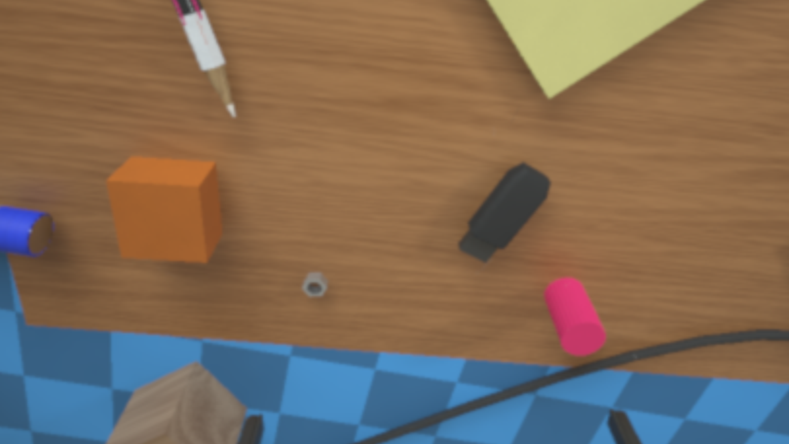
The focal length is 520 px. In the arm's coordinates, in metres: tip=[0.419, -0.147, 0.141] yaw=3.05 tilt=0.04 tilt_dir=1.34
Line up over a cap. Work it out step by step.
Cap: at (573, 316)
Going straight down, the gripper lands at: (422, 222)
Gap right in the picture ≈ 0.063 m
Gap up in the picture ≈ -0.031 m
Picture right, in the arm's axes = (cos(yaw), sin(yaw)) = (cos(3.05), sin(3.05)) = (-0.996, 0.091)
Picture up, in the arm's axes = (-sin(yaw), cos(yaw)) = (-0.091, -0.996)
Move = gap right · picture right + gap up · picture up = 0.063 · (-0.996, 0.091) + (-0.031) · (-0.091, -0.996) = (-0.060, 0.037) m
Goal = tip + move = (0.419, -0.147) + (-0.060, 0.037) = (0.359, -0.110) m
Distance to move = √((-0.060)² + 0.037²) = 0.070 m
Lined up to begin with (within 0.02 m)? 0.070 ≥ 0.02, so no
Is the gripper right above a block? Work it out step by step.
Block: at (166, 209)
Going straight down, the gripper lands at: (422, 222)
Gap right in the picture ≈ -0.097 m
Gap up in the picture ≈ 0.020 m
Picture right, in the arm's axes = (cos(yaw), sin(yaw)) = (cos(3.05), sin(3.05)) = (-0.996, 0.091)
Picture up, in the arm's axes = (-sin(yaw), cos(yaw)) = (-0.091, -0.996)
Move = gap right · picture right + gap up · picture up = -0.097 · (-0.996, 0.091) + 0.020 · (-0.091, -0.996) = (0.095, -0.029) m
Goal = tip + move = (0.419, -0.147) + (0.095, -0.029) = (0.514, -0.176) m
Distance to move = √(0.095² + (-0.029)²) = 0.099 m
Lined up (within 0.02 m)? 0.099 ≥ 0.02, so no
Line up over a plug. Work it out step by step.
Plug: at (505, 211)
Going straight down, the gripper lands at: (422, 222)
Gap right in the picture ≈ 0.034 m
Gap up in the picture ≈ 0.012 m
Picture right, in the arm's axes = (cos(yaw), sin(yaw)) = (cos(3.05), sin(3.05)) = (-0.996, 0.091)
Picture up, in the arm's axes = (-sin(yaw), cos(yaw)) = (-0.091, -0.996)
Move = gap right · picture right + gap up · picture up = 0.034 · (-0.996, 0.091) + 0.012 · (-0.091, -0.996) = (-0.035, -0.009) m
Goal = tip + move = (0.419, -0.147) + (-0.035, -0.009) = (0.384, -0.156) m
Distance to move = √((-0.035)² + (-0.009)²) = 0.036 m
Lined up to begin with (within 0.02 m)? 0.036 ≥ 0.02, so no
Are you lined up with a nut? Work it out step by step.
Nut: at (314, 289)
Going straight down, the gripper lands at: (422, 222)
Gap right in the picture ≈ -0.049 m
Gap up in the picture ≈ -0.035 m
Picture right, in the arm's axes = (cos(yaw), sin(yaw)) = (cos(3.05), sin(3.05)) = (-0.996, 0.091)
Picture up, in the arm's axes = (-sin(yaw), cos(yaw)) = (-0.091, -0.996)
Move = gap right · picture right + gap up · picture up = -0.049 · (-0.996, 0.091) + (-0.035) · (-0.091, -0.996) = (0.052, 0.030) m
Goal = tip + move = (0.419, -0.147) + (0.052, 0.030) = (0.471, -0.117) m
Distance to move = √(0.052² + 0.030²) = 0.060 m
Lined up (within 0.02 m)? 0.060 ≥ 0.02, so no
